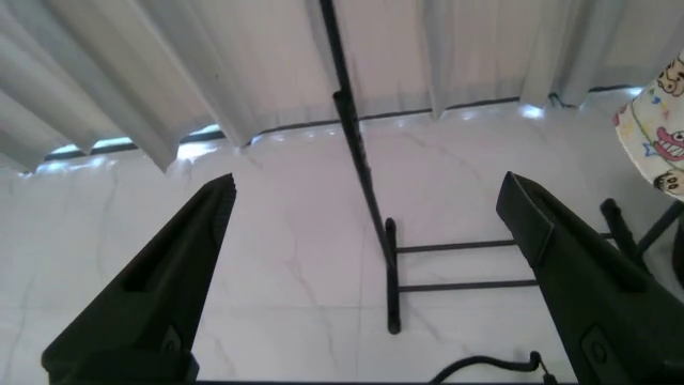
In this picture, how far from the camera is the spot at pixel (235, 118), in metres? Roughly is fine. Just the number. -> 1.60
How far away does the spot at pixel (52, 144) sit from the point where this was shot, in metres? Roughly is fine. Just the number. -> 1.92
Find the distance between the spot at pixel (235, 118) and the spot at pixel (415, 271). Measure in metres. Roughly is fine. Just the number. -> 1.05
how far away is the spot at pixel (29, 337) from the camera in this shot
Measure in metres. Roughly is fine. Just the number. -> 1.33
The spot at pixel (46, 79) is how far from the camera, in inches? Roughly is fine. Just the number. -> 61
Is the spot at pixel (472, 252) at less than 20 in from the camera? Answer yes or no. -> No
